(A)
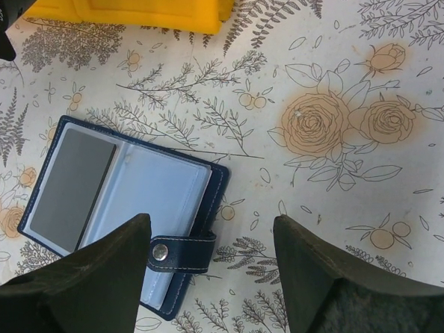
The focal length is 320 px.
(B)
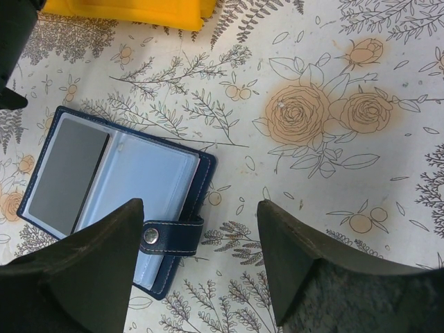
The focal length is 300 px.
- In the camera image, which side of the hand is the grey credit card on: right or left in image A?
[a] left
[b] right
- [a]
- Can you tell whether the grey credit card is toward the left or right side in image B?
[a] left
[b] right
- [a]
